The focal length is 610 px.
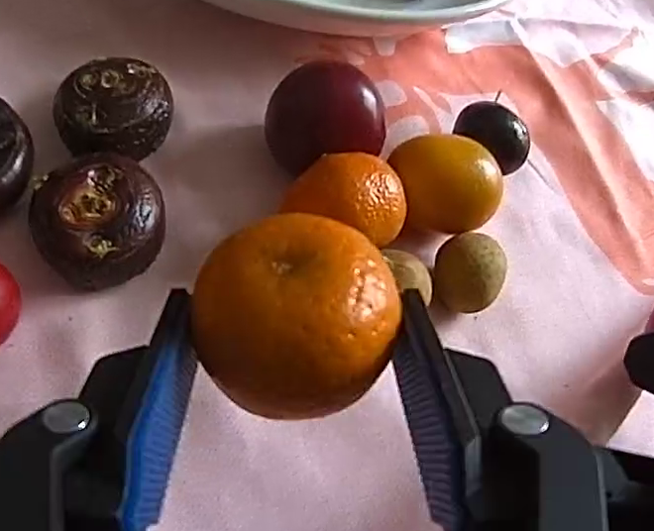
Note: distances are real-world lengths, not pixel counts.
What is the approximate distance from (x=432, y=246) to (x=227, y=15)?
0.126 meters

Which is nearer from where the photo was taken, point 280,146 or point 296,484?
point 296,484

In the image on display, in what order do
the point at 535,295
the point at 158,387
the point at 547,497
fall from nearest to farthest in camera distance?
the point at 547,497, the point at 158,387, the point at 535,295

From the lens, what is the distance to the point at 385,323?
0.361 feet

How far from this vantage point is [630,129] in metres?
0.271

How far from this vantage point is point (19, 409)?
0.485ft

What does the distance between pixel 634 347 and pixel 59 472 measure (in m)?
0.154

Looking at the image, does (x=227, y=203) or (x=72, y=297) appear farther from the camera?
(x=227, y=203)

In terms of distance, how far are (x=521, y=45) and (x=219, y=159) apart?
16.8cm

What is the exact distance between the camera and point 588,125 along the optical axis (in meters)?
0.263

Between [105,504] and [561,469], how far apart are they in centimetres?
5.7

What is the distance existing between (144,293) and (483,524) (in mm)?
129

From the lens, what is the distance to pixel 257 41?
0.757 ft

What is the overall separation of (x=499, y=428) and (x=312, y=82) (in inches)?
5.35

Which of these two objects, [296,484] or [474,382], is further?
[296,484]

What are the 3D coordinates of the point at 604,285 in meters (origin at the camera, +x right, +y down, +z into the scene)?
(0.109, 0.012, 0.224)

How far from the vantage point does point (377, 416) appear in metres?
0.176

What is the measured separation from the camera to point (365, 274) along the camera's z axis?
11.0 cm

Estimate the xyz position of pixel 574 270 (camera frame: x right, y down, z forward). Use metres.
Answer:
(0.095, 0.005, 0.223)

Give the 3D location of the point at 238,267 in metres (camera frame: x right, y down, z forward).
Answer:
(-0.016, 0.001, 0.108)

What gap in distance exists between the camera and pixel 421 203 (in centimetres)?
19.0

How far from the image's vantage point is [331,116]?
0.184 metres

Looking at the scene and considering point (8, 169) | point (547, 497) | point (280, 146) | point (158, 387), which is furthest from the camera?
point (280, 146)
